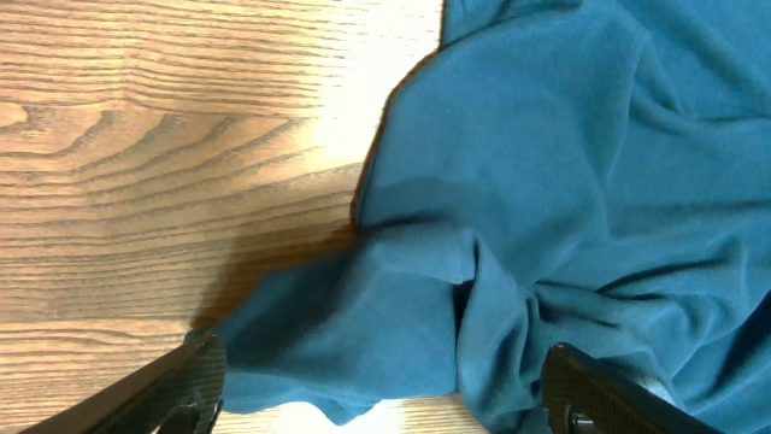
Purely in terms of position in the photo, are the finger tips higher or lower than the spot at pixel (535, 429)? higher
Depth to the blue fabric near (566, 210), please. 0.257 m
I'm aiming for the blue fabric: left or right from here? right
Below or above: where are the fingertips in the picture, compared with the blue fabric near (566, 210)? below
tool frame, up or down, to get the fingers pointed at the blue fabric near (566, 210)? down
